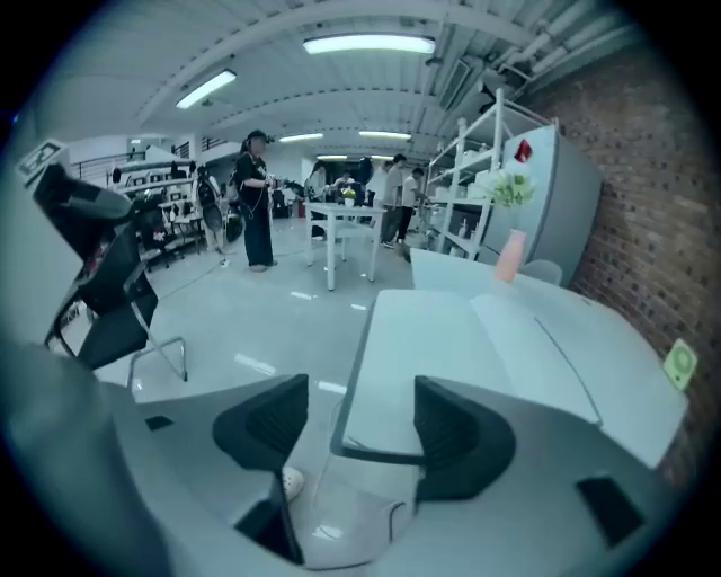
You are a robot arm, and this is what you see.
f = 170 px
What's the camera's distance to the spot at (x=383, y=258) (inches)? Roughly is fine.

about 108 in

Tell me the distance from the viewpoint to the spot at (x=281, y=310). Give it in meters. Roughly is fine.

about 1.41 m

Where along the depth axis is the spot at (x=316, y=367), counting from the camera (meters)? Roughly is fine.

about 0.97 m

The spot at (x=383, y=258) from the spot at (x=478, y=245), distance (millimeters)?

about 1596 mm

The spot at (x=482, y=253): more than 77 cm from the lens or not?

yes

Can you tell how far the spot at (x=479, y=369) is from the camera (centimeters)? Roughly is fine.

about 15 cm

